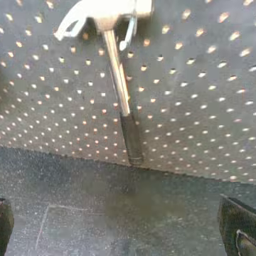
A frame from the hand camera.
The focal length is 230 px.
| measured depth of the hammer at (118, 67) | 20.6 cm |
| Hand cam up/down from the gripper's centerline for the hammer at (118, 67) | Up |
